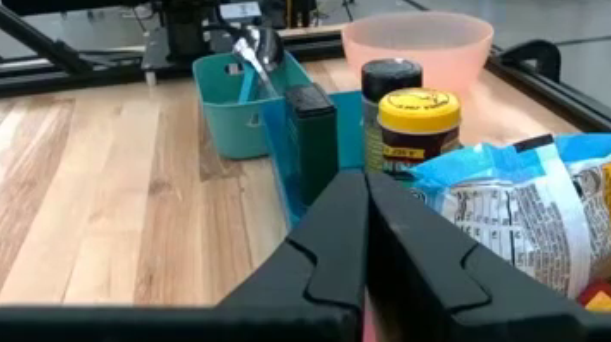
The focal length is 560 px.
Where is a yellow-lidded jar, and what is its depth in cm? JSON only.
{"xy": [419, 112], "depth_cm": 32.0}
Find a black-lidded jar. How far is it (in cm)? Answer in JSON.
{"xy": [391, 74], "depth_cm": 39.4}
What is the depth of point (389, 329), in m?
0.083
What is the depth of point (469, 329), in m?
0.054
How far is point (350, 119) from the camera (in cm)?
48.0
